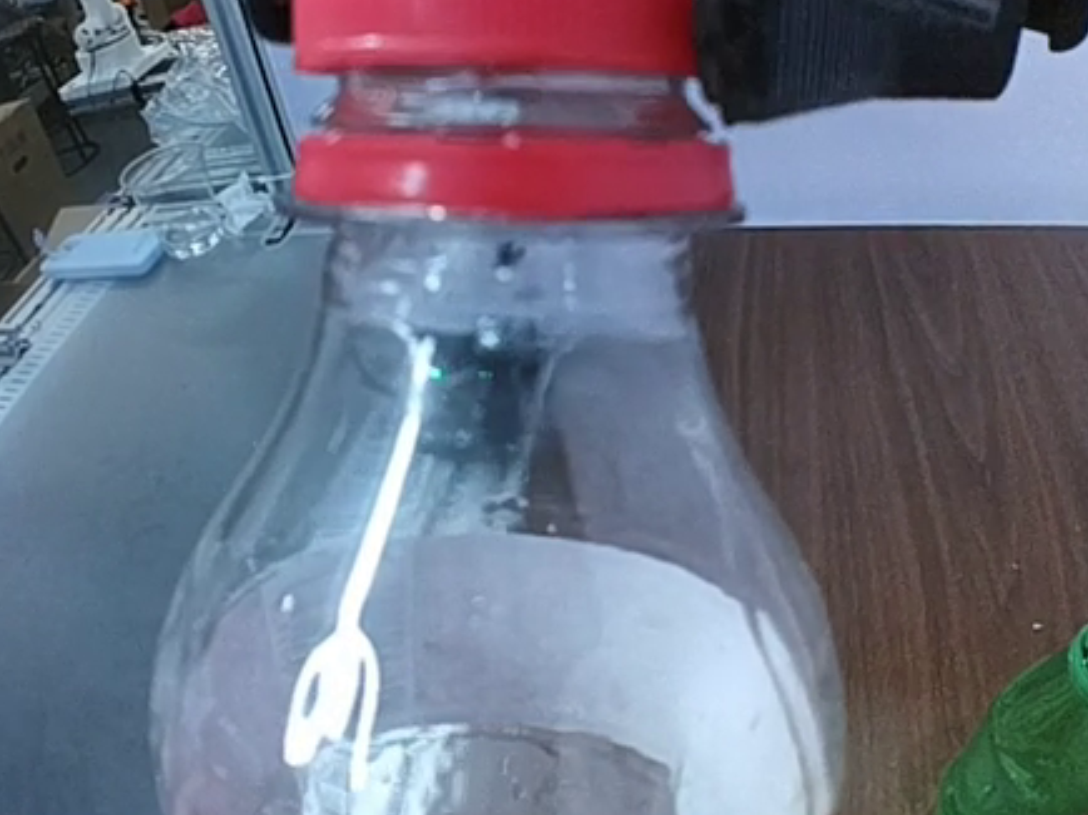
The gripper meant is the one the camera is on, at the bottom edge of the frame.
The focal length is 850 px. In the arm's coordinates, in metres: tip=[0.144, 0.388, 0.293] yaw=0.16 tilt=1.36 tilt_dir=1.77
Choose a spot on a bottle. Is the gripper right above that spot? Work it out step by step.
Bottle: pixel (1059, 743)
Spot straight below the gripper: (492, 782)
Error right in the picture ~ 0.157 m
Error up in the picture ~ 0.047 m
Picture right, in the arm's axes = (cos(yaw), sin(yaw)) = (cos(0.16), sin(0.16)) = (0.987, 0.159)
Picture up, in the arm's axes = (-sin(yaw), cos(yaw)) = (-0.159, 0.987)
Move = error right * picture right + error up * picture up = 0.157 * (0.987, 0.159) + 0.047 * (-0.159, 0.987) = (0.147, 0.071) m
Goal = tip + move = (0.144, 0.388) + (0.147, 0.071) = (0.291, 0.459) m
Length of the move = sqrt(0.147**2 + 0.071**2) = 0.163 m
Lined up (within 0.02 m)? 0.163 >= 0.02, so no
